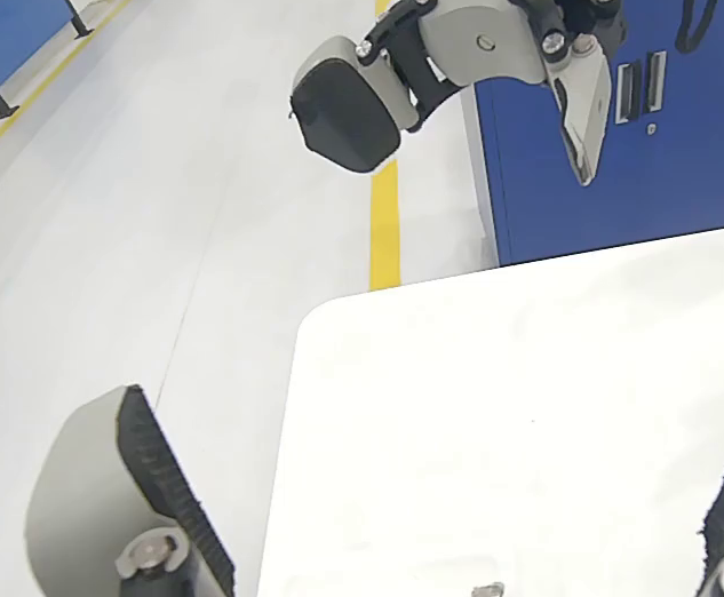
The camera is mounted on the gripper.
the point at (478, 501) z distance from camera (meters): 0.450
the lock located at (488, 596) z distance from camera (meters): 0.355
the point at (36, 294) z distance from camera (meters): 2.214
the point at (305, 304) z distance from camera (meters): 1.713
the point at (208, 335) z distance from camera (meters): 1.739
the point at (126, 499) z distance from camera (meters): 0.088
